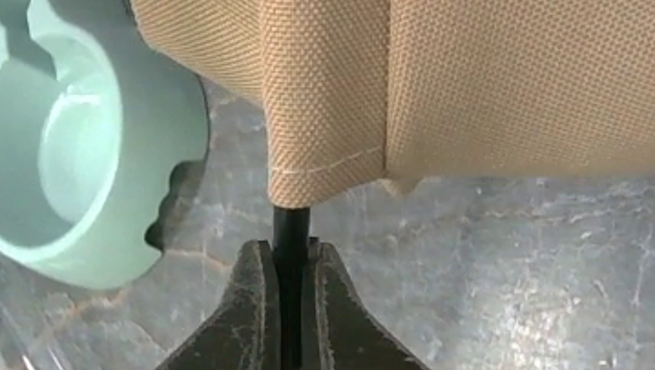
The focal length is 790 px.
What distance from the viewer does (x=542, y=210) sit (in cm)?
33.8

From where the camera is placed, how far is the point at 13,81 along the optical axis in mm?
472

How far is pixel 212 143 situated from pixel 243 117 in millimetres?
25

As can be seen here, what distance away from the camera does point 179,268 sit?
440 millimetres

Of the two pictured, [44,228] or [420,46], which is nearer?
[420,46]

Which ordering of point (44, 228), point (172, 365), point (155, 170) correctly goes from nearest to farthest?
point (172, 365)
point (155, 170)
point (44, 228)

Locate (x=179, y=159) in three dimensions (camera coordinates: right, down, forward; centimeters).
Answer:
(-8.0, -1.4, 42.5)

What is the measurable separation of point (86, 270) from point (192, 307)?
0.064 meters

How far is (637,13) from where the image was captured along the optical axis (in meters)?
0.110

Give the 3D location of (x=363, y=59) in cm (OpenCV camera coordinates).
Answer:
(0.5, -1.8, 11.0)

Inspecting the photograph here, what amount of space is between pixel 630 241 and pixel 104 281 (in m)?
0.288

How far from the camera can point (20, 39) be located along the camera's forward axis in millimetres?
469

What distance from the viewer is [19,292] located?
1.613 ft

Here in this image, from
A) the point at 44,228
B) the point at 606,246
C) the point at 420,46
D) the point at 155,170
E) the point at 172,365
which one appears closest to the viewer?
the point at 172,365

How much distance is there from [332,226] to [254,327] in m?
0.291

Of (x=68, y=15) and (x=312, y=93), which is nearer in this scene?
(x=312, y=93)

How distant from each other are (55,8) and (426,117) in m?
0.378

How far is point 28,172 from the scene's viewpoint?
0.486 meters

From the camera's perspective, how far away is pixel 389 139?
11.9 cm

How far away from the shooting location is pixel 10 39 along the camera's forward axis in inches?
18.38

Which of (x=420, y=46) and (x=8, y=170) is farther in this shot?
(x=8, y=170)

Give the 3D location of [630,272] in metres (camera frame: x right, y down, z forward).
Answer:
(0.121, 0.035, 0.317)
